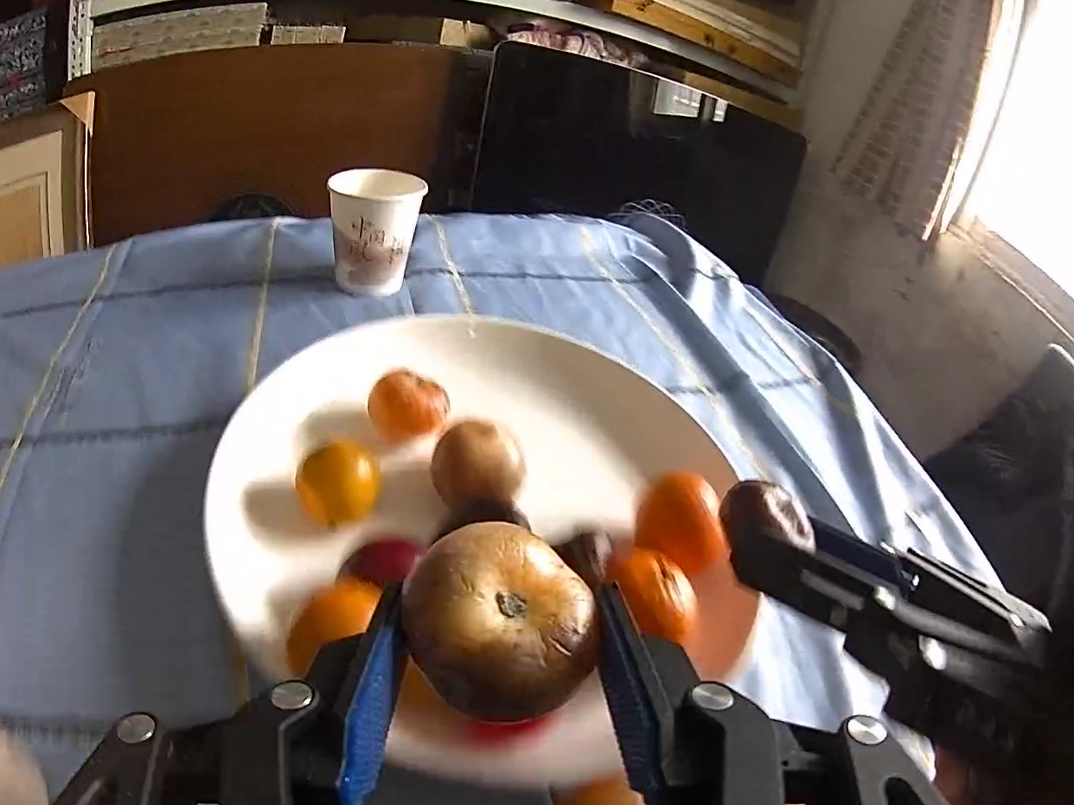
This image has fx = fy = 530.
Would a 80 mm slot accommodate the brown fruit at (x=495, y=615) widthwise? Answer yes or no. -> yes
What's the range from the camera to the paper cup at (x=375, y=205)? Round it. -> about 32 cm
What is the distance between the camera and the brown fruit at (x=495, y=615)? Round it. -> about 10 cm
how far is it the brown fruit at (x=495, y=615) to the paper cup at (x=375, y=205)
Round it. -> about 31 cm
